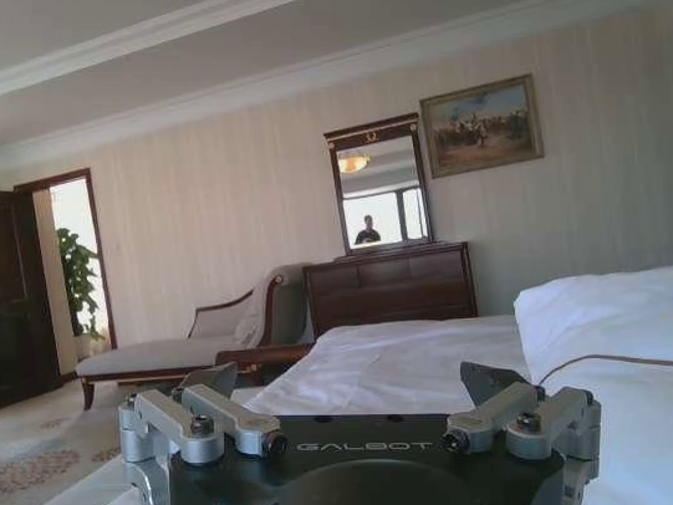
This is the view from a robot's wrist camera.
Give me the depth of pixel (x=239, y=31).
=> Around 3.22 meters.
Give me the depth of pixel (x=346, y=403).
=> Around 1.00 meters.
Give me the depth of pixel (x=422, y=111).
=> Around 3.72 meters.
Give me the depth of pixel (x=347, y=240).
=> Around 3.86 meters.
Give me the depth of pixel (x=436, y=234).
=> Around 3.74 meters.
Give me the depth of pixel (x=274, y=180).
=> Around 4.05 meters.
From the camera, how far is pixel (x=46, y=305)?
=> Around 4.73 meters.
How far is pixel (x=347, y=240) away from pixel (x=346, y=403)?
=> Around 2.88 meters.
